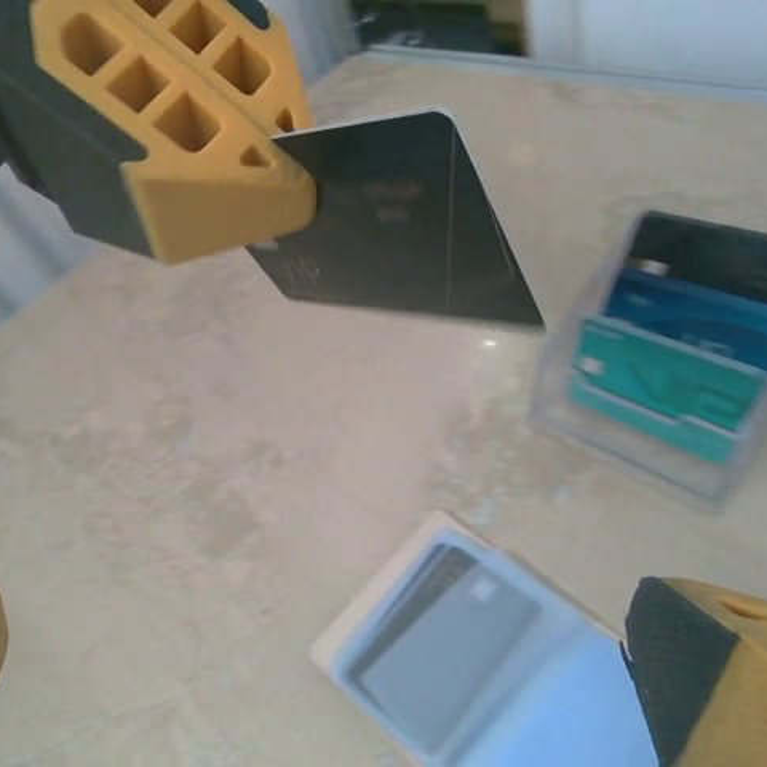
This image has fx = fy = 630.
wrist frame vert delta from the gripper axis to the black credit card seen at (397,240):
3.9 cm up
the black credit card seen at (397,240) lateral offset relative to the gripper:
1.6 cm to the right
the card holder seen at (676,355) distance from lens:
30.9 cm
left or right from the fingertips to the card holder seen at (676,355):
Right
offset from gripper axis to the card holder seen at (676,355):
17.7 cm to the right, 5.6 cm down
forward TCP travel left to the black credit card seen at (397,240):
6.2 cm
